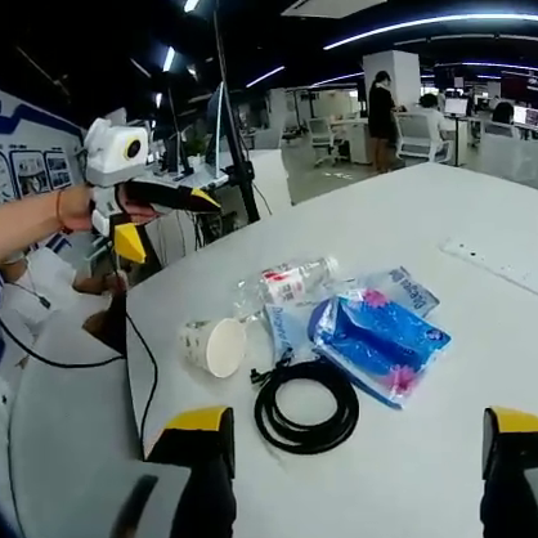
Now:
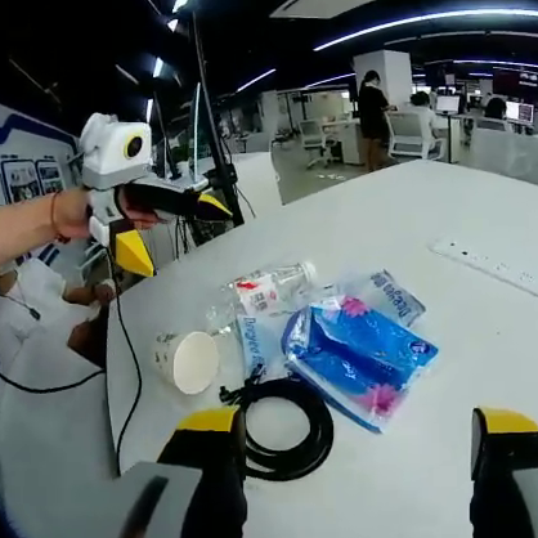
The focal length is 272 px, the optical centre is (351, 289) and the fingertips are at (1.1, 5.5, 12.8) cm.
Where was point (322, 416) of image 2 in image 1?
[348, 396]
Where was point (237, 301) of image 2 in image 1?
[265, 291]
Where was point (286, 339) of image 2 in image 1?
[314, 326]
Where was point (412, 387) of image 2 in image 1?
[429, 369]
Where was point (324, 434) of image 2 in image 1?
[351, 412]
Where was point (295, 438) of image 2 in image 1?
[323, 414]
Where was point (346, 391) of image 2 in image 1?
[370, 373]
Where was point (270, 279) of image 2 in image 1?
[298, 272]
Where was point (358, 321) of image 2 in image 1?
[379, 311]
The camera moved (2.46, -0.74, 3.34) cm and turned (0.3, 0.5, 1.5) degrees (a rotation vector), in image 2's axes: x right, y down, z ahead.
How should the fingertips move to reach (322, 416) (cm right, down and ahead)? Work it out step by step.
Same point in image 1: (348, 396)
Lens distortion: too large to triangulate
Estimated depth ≈ 23.3 cm
Right of the camera ≈ -2.8 cm
Down from the camera ≈ 11.9 cm
From the fingertips = (right, down, depth) - fingertips = (-2.8, 11.9, 23.3) - (1.1, 5.5, 12.8) = (-3.9, 6.4, 10.5) cm
Between the fingers? no
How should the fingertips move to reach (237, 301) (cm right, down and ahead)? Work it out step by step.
Same point in image 1: (265, 291)
Lens distortion: too large to triangulate
Estimated depth ≈ 32.5 cm
Right of the camera ≈ -14.6 cm
Down from the camera ≈ 1.6 cm
From the fingertips = (right, down, depth) - fingertips = (-14.6, 1.6, 32.5) - (1.1, 5.5, 12.8) = (-15.7, -3.9, 19.7) cm
Between the fingers? no
